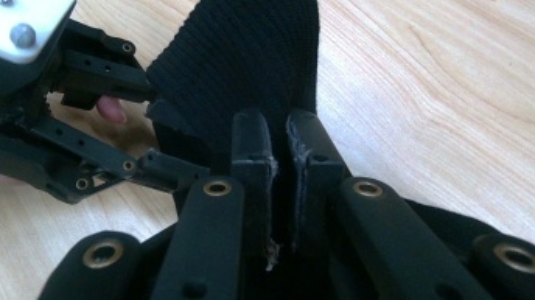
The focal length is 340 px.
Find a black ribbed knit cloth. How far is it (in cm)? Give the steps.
Location: (235, 64)
Edges: (190, 15), (313, 108)
Size in pixels = √((313 - 190)² + (108 - 15)²) = 154 px
True size ≈ 5.1 cm
Distance from the camera = focal length × true size / size in pixels = 340 × 5.1 / 154 = 11.3 cm
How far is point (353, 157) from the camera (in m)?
0.20
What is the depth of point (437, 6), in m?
0.24
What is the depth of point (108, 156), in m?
0.16
